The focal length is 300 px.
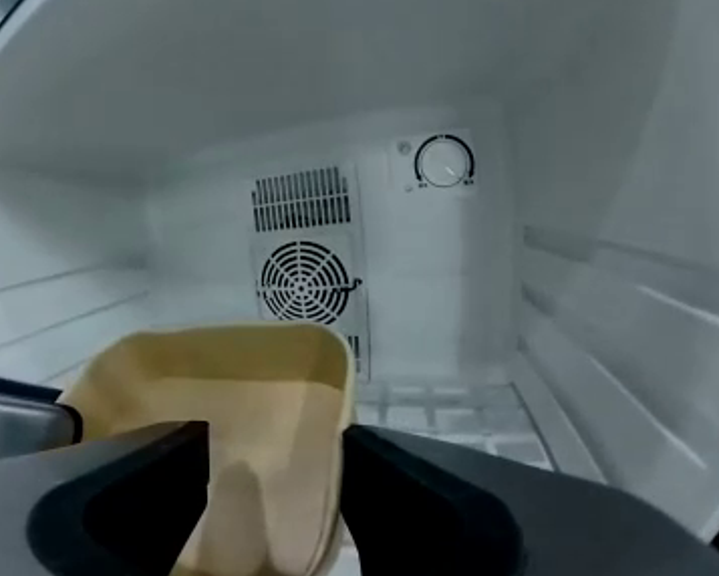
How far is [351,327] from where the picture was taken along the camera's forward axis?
273 millimetres

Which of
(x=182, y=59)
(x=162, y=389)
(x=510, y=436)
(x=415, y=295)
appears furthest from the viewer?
(x=415, y=295)

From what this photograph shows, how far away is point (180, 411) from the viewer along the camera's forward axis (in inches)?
5.11

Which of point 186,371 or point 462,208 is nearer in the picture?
point 186,371

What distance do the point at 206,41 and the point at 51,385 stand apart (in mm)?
270

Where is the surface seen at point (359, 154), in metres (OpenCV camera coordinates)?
(0.003, -0.108, 0.239)

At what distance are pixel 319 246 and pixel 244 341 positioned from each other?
0.14m

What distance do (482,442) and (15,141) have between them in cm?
36.5

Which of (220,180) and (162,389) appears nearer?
(162,389)

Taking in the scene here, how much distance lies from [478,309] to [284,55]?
0.23 meters

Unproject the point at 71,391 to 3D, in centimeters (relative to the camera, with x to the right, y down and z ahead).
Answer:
(-14.1, 5.6, 10.5)

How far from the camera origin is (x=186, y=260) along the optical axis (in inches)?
10.99

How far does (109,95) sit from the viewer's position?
111 mm

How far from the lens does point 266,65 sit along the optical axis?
13.7cm

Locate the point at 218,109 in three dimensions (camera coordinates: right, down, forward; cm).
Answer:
(-9.2, -12.7, 17.8)

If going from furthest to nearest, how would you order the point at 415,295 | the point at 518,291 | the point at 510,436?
the point at 415,295, the point at 518,291, the point at 510,436

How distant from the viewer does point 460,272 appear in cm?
25.3

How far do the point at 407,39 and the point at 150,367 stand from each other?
0.22 m

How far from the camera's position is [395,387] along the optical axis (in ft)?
0.89

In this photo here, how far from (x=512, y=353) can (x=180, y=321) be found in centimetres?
32.3

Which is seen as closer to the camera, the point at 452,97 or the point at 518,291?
the point at 452,97

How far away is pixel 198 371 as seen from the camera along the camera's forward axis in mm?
139

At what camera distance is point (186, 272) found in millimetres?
282
